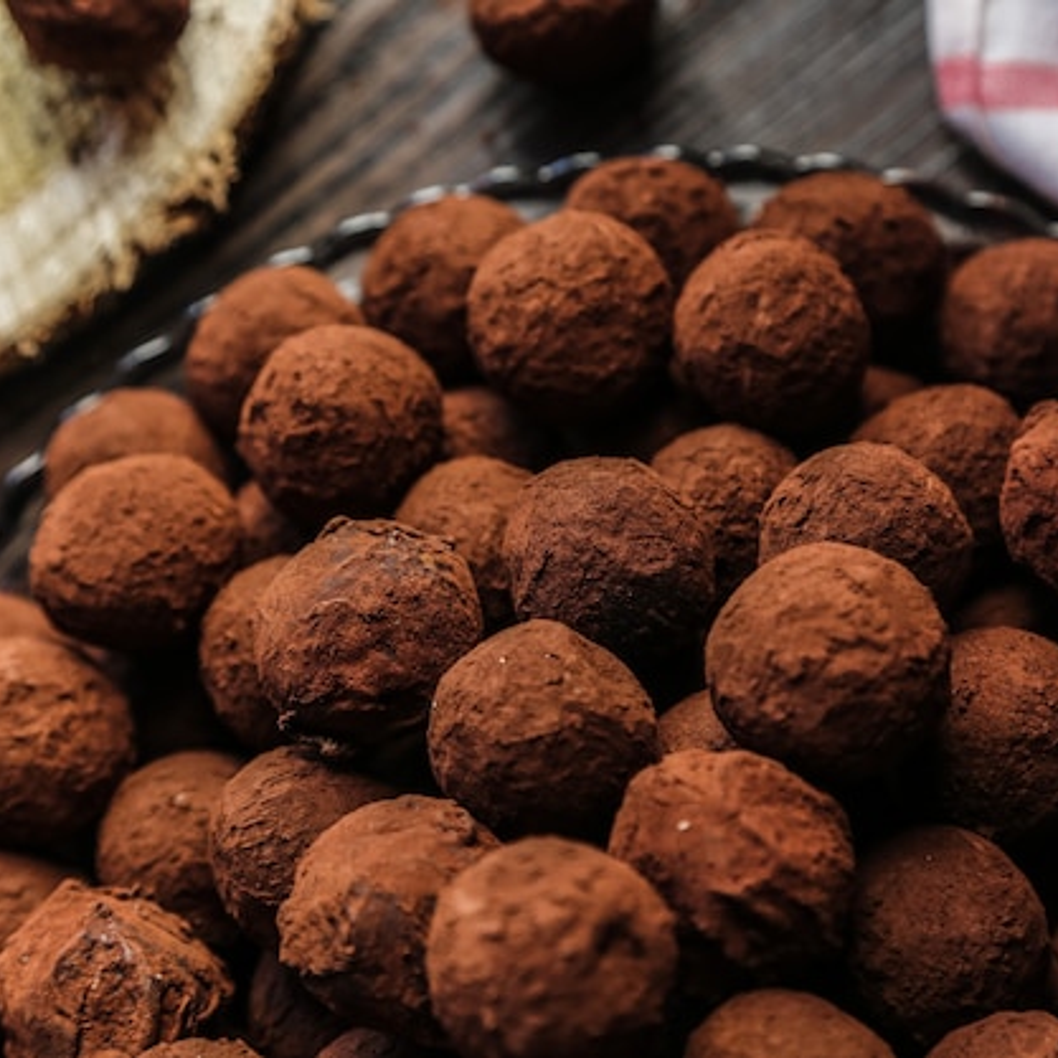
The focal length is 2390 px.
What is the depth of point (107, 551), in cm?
30.3
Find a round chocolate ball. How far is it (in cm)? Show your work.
Pixel: (376, 909)
Edges: (343, 1016), (414, 795)
Size in pixels = √((414 - 343)² + (1016 - 795)²) = 232 px
True size ≈ 2.5 cm
Distance from the camera = focal length · true size / size in pixels = 2390 · 2.5 / 232 = 25.8 cm
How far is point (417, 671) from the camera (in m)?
0.279
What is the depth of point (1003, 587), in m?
0.304
